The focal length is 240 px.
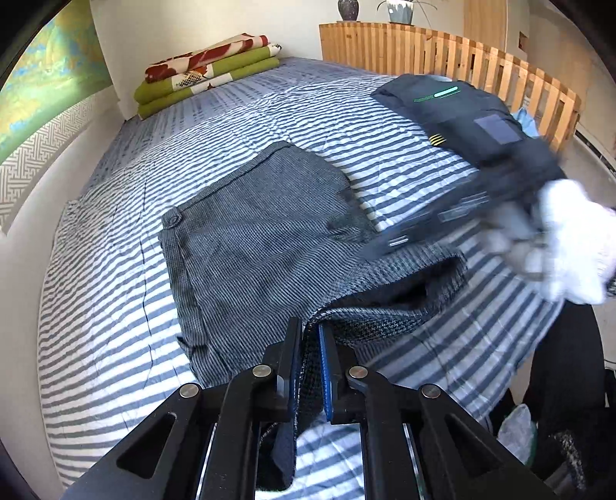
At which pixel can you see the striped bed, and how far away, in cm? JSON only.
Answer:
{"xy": [116, 269], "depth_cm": 34.8}

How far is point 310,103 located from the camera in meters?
0.603

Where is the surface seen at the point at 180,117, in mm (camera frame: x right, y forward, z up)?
(-565, 794, 649)

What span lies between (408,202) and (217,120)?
0.678 metres

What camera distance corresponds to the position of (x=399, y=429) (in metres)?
0.051

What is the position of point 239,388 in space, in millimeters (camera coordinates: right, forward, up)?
(-23, 70, -42)

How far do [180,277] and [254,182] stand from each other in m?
0.191

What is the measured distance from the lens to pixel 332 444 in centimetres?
18.2

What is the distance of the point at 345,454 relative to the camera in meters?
0.174

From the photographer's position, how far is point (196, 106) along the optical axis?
0.841 metres

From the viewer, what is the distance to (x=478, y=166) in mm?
342

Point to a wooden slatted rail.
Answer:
(424, 54)

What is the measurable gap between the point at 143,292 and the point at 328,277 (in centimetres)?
29.0

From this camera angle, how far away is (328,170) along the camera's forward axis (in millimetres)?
345

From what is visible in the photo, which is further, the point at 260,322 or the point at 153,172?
the point at 153,172

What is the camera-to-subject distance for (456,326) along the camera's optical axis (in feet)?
0.744

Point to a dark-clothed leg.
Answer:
(558,365)

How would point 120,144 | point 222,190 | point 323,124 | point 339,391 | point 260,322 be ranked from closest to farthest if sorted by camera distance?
point 339,391
point 260,322
point 222,190
point 323,124
point 120,144

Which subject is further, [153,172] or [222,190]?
[153,172]

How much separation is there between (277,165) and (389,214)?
0.199m
